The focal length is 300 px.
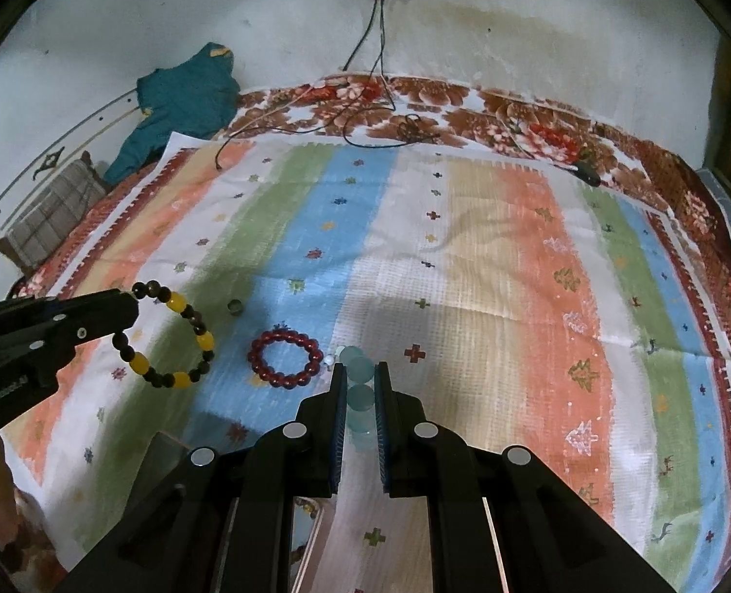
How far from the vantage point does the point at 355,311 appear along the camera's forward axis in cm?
31.6

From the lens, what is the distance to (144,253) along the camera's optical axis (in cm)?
40.2

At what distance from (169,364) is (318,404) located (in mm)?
280

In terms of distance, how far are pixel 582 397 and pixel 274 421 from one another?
0.309 m

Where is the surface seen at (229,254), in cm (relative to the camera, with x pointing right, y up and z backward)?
(-19.1, 6.1, -38.7)

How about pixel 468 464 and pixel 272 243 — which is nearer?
pixel 468 464

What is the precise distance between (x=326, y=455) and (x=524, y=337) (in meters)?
0.280

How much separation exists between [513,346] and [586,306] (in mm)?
137

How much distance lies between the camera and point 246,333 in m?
0.307

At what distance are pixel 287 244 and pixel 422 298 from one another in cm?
19.7

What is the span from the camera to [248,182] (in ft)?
1.662

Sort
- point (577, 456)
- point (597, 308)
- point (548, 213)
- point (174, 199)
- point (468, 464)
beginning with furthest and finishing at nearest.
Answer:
1. point (174, 199)
2. point (548, 213)
3. point (597, 308)
4. point (577, 456)
5. point (468, 464)

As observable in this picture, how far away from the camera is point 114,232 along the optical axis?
463mm

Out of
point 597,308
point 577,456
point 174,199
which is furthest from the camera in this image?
point 174,199

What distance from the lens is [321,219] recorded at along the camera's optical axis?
16.59 inches

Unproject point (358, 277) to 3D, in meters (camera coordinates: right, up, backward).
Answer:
(-0.008, 0.022, -0.346)

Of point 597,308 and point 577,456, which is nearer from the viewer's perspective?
point 577,456

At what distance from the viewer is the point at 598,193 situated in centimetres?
47.2

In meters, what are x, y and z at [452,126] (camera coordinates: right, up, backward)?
(0.209, 0.412, -0.617)

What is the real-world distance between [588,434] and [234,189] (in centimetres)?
64.1

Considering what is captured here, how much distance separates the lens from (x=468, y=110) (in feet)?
2.122

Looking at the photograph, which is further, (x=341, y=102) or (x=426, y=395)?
(x=341, y=102)

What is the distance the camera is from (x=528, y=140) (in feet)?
1.904
